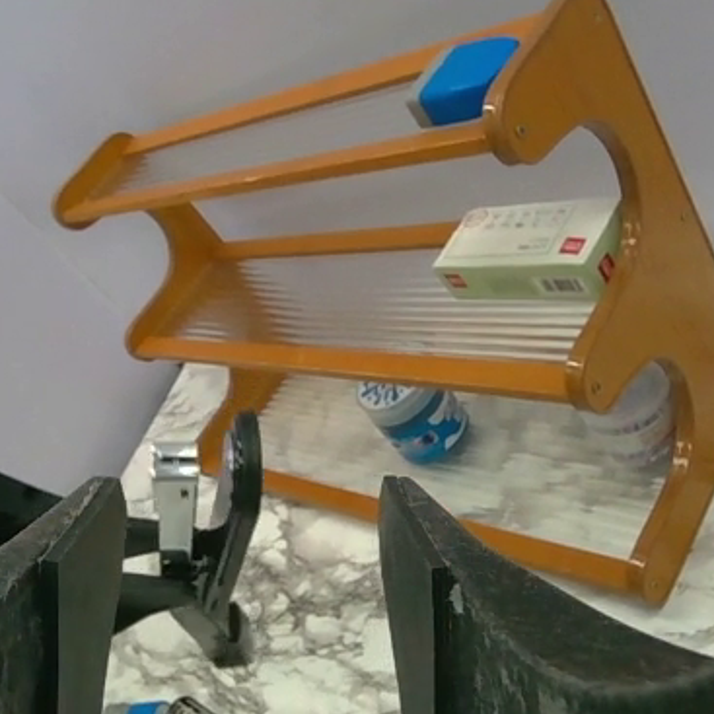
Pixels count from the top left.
Would the box at (530,251) make it through a 3 centimetres-wide passage? True or false?
false
depth of the box at (530,251)
No need to be exact.
49 centimetres
I'm trying to figure out if the wooden rack at (248,310) or the small jar at (421,417) is closer to the camera. Which?
the small jar
